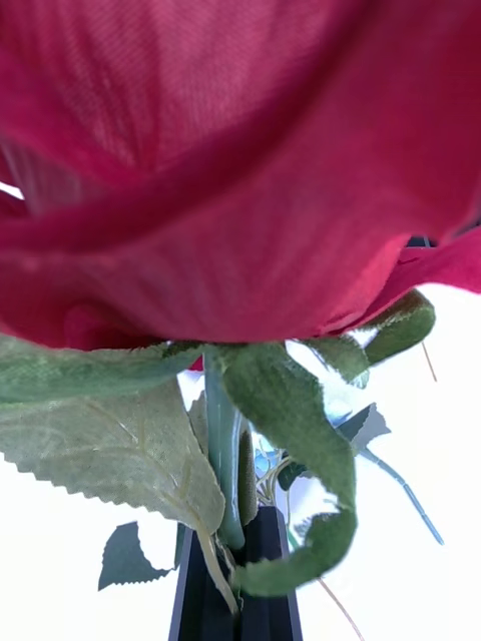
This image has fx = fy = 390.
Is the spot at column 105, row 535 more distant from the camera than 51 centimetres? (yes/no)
No
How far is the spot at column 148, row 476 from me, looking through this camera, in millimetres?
73
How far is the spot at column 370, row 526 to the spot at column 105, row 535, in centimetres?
21.4
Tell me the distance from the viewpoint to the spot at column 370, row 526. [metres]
0.331
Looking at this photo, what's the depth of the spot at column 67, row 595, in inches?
9.8
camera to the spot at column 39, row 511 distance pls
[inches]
10.1
